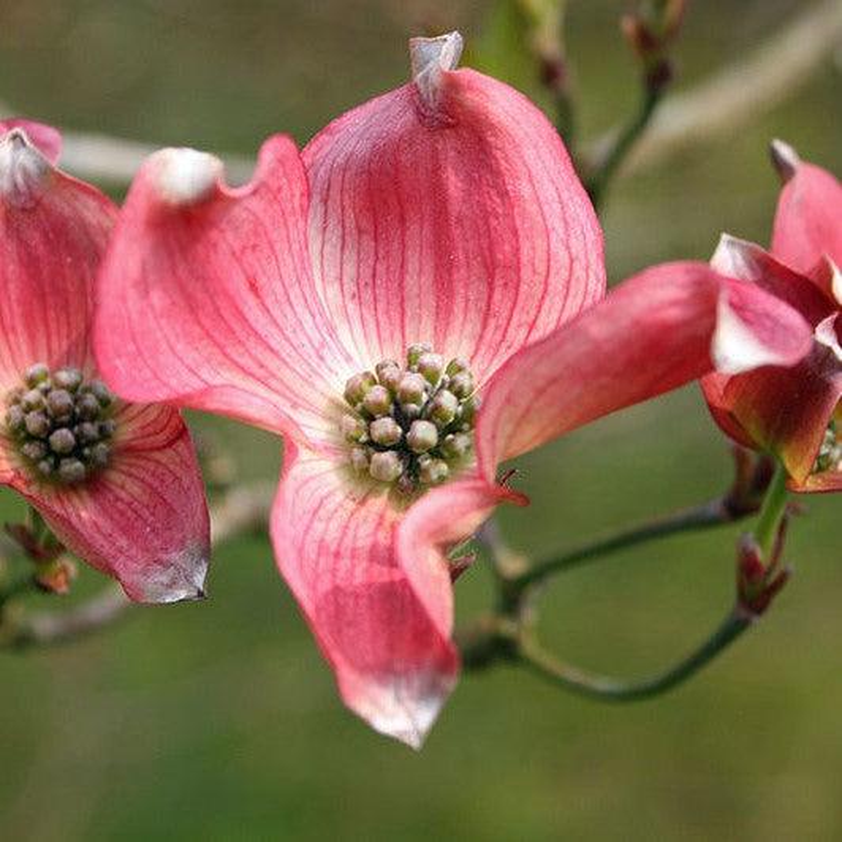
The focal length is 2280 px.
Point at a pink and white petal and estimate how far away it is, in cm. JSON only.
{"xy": [450, 219], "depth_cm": 21.9}
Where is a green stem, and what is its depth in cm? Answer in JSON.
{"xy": [640, 687], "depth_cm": 26.2}
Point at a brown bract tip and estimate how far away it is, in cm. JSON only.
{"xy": [434, 64], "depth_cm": 21.1}
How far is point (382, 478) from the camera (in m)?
0.218
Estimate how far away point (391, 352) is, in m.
0.230
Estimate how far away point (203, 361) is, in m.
0.203
